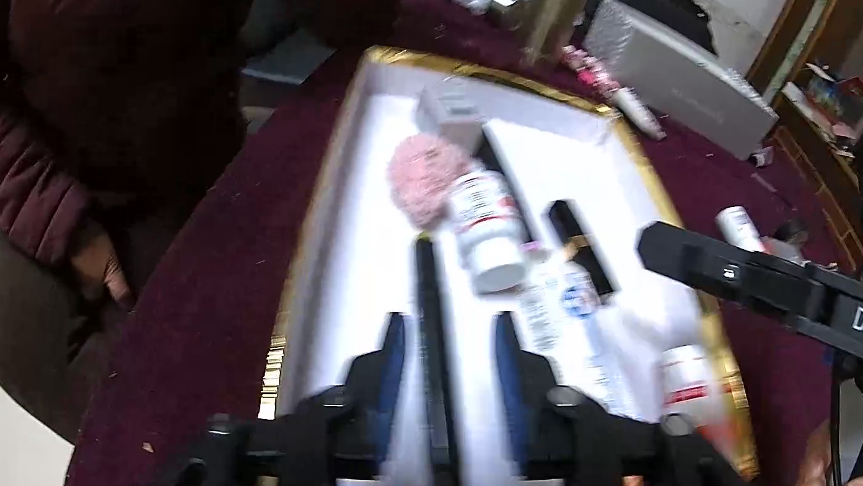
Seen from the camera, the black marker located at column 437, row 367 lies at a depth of 0.151 m.
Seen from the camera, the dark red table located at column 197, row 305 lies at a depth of 0.155 m.
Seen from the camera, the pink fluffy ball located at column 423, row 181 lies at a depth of 0.212 m.
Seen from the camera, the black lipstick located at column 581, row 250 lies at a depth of 0.222 m.
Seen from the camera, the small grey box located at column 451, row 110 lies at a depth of 0.246 m.
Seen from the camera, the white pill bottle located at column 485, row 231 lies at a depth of 0.194 m.
